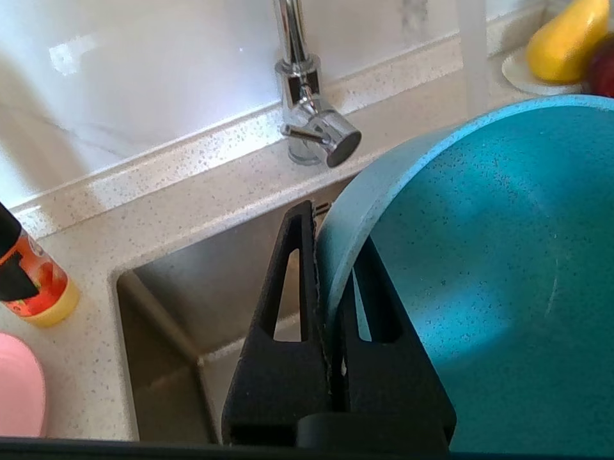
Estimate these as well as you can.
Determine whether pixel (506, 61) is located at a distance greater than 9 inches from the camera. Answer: yes
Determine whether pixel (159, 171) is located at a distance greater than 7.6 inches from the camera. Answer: yes
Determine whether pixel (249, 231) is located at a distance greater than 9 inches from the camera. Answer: yes
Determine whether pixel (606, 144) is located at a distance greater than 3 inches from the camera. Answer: yes
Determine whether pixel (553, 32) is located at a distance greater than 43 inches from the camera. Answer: no
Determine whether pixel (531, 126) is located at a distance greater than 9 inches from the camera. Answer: no
